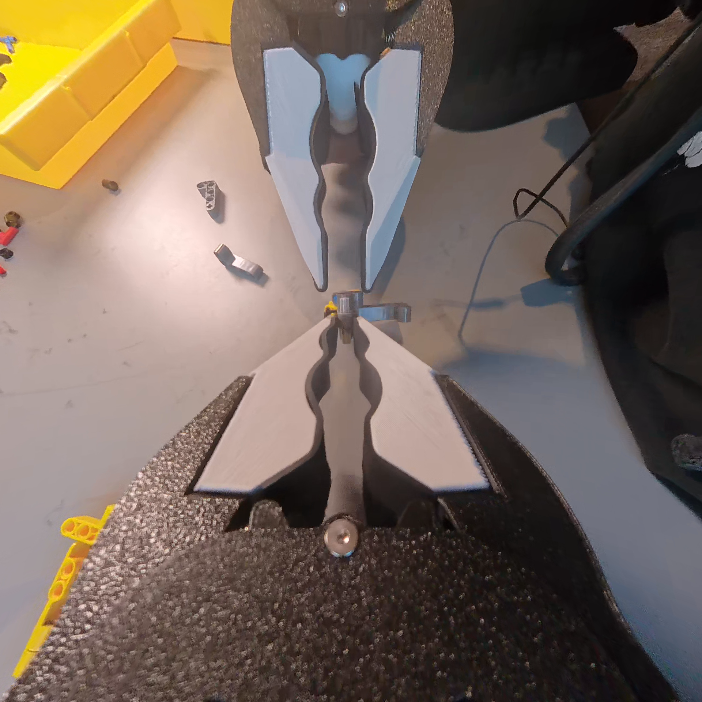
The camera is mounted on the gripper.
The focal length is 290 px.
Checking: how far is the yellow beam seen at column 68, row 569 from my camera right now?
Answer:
About 13.3cm
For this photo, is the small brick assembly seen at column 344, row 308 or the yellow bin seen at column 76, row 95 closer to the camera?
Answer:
The small brick assembly
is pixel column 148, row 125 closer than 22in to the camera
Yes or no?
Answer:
Yes
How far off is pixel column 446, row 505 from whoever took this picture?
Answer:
About 6.2cm
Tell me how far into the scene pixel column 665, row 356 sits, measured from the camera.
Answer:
About 12.7cm
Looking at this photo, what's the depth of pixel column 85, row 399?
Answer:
About 17.7cm
